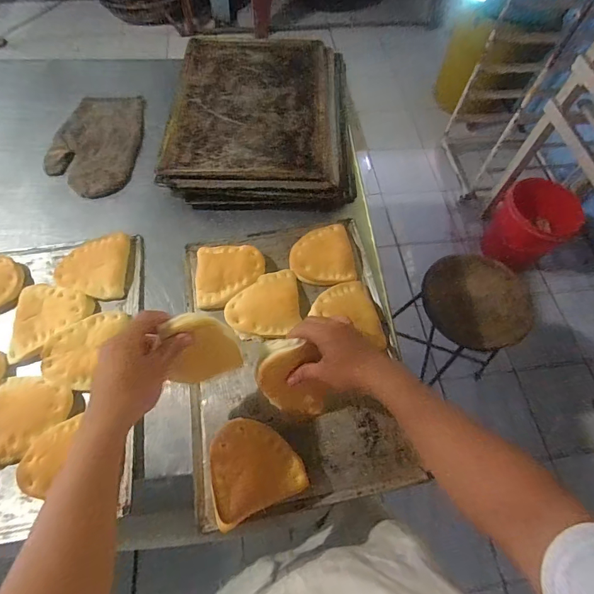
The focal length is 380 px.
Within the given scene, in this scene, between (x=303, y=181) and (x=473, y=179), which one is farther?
(x=473, y=179)

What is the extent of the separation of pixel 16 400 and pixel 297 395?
0.40 m

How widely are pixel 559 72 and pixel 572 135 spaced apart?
8.87 inches

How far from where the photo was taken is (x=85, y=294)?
65.2 cm

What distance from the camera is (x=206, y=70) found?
0.86 m

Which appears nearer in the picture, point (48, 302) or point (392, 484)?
point (392, 484)

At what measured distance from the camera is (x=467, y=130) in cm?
176.1

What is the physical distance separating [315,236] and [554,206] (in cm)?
129.8

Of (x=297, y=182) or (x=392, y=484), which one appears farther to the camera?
(x=297, y=182)

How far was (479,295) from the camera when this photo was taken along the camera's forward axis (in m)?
1.03

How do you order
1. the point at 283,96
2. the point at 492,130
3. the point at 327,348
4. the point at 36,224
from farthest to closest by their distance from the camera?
the point at 492,130
the point at 283,96
the point at 36,224
the point at 327,348

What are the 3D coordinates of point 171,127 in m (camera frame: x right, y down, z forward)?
(-0.258, -0.350, 0.769)

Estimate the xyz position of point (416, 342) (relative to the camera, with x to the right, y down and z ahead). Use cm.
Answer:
(44.2, 16.7, 141.5)

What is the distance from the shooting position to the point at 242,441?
52.3cm

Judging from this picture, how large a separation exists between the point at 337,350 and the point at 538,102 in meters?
1.44

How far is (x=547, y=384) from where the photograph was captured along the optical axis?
60.22 inches

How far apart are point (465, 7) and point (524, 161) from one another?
3.025 feet

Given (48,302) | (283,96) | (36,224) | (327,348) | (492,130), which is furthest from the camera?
(492,130)

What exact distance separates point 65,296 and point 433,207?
1852 mm

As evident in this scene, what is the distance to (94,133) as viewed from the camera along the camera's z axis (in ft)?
2.71

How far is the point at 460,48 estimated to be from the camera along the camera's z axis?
1.77 metres

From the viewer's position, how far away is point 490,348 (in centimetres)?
101.6

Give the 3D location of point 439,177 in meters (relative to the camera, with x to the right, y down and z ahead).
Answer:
(0.757, -0.633, 1.964)
